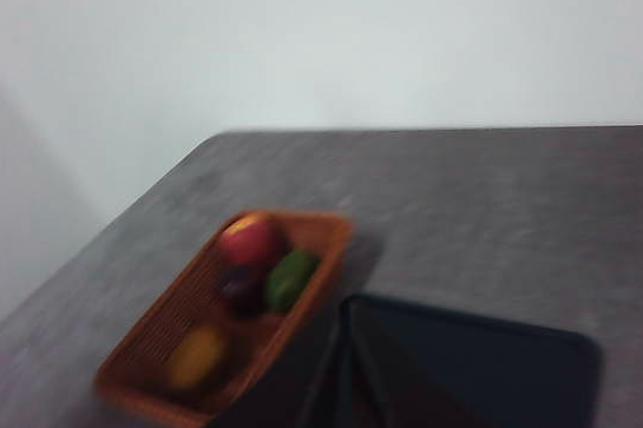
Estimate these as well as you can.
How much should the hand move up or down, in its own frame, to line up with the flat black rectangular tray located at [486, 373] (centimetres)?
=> down: 25.9 cm
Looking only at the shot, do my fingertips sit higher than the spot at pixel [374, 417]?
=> yes
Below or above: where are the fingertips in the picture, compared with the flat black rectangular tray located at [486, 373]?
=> above
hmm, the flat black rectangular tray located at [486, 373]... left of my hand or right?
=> right
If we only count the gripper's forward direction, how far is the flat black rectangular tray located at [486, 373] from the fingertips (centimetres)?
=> 29.1 cm
